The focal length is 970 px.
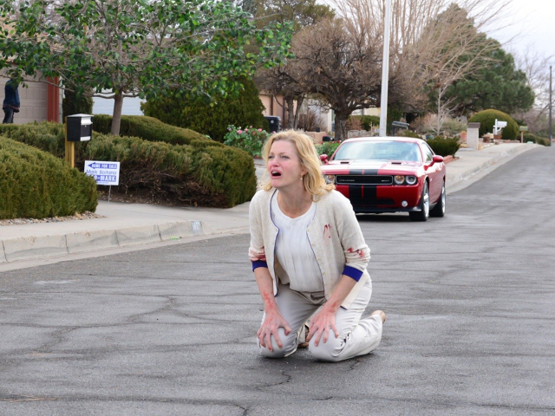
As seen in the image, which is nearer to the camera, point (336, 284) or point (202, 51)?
point (336, 284)

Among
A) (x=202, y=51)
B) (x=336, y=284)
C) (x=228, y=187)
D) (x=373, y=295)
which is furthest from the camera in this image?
(x=202, y=51)

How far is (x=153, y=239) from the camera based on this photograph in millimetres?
13110

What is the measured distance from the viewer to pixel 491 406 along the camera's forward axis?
181 inches

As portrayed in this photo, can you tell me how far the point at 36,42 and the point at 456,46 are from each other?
30.9 metres

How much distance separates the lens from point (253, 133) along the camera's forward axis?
29.1 m

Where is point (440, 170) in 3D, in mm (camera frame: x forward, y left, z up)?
(18787, -3181, 734)

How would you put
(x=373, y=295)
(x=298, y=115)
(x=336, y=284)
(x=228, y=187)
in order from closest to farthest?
1. (x=336, y=284)
2. (x=373, y=295)
3. (x=228, y=187)
4. (x=298, y=115)

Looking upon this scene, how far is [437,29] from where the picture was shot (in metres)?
42.2

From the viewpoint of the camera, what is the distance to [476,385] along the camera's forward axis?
5022 millimetres

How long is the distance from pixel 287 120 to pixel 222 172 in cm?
3633

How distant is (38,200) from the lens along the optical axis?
1320 centimetres

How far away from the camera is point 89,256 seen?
36.7 feet

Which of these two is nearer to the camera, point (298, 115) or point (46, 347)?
point (46, 347)

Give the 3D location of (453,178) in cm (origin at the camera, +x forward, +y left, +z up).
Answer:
(3015, -551, 93)

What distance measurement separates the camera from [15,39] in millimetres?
19918

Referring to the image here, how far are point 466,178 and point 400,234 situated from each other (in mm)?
18101

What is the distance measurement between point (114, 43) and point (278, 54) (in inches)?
136

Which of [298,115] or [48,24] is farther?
[298,115]

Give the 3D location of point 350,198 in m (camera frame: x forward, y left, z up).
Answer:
(16.73, -1.27, 0.17)

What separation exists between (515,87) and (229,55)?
4606cm

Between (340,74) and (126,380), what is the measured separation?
98.2 ft

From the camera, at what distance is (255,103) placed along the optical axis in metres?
31.6
